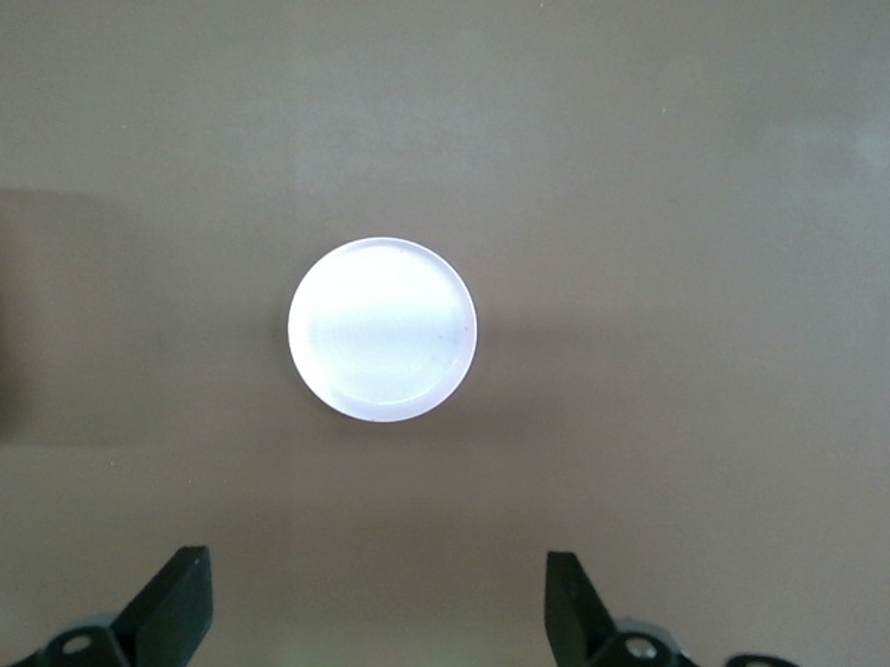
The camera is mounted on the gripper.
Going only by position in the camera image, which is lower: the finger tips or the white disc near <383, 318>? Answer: the finger tips
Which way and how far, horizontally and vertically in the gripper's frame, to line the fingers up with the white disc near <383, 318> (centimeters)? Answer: left 2.4 cm and up 5.1 cm
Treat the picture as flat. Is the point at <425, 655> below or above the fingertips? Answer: below
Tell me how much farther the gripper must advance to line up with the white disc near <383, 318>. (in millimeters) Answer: 420 mm
